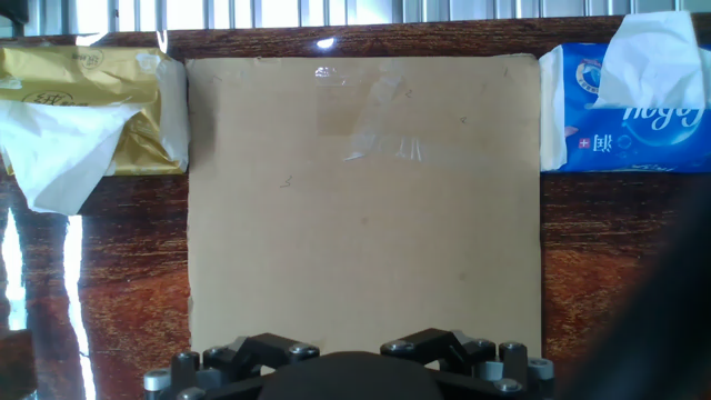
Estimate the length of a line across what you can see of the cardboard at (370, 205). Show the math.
Physical span ~ 28.7 cm
Opposite edges: (189, 205), (538, 205)
Apparent span = 538 - 189 = 349 px
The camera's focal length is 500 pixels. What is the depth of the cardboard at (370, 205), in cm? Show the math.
Depth = focal length * physical span / apparent span = 500 * 28.7 / 349 = 41.1 cm
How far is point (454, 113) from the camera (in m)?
0.41
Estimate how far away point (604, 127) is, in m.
0.37
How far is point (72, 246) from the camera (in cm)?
41.3
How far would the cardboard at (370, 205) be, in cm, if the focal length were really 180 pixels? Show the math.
Depth = focal length * physical span / apparent span = 180 * 28.7 / 349 = 14.8 cm
